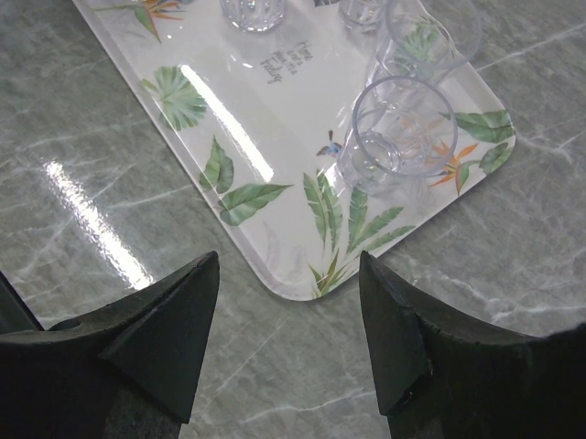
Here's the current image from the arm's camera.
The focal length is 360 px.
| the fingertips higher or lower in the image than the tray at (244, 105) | lower |
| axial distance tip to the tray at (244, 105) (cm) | 23.2 |
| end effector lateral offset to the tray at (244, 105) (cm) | 5.1 left |
